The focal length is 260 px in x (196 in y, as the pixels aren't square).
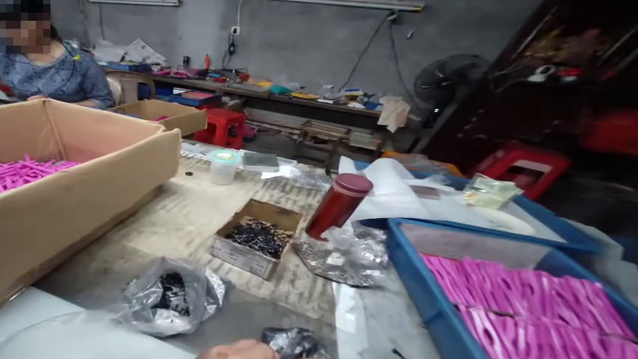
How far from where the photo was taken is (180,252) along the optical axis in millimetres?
424

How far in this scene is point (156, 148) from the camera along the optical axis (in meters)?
0.36

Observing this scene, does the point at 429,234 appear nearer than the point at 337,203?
No

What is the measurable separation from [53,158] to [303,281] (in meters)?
0.68

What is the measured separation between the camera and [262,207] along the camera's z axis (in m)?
0.55

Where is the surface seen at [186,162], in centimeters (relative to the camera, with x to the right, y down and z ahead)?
(-40.0, -7.1, 72.8)

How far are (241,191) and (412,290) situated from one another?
41.6 cm

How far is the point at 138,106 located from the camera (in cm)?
123.0

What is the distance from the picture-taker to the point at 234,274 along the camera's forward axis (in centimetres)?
42.5

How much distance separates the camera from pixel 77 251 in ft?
1.06

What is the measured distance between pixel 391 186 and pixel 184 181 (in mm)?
533

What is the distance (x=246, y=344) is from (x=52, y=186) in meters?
0.28

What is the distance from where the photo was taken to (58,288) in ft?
0.93

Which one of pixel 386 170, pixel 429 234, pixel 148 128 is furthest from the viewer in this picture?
pixel 386 170

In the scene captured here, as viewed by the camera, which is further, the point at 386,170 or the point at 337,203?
the point at 386,170

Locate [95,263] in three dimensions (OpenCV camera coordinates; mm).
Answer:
(-353, 190, 337)

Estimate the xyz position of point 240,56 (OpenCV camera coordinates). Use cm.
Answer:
(-80.6, -180.2, 266.9)

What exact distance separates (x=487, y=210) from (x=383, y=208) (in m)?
0.35

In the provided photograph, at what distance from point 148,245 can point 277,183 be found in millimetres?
415

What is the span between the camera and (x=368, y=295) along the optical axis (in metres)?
0.49

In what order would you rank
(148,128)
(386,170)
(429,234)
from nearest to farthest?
(148,128) → (429,234) → (386,170)

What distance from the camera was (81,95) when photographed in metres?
0.91

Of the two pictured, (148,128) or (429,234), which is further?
(429,234)
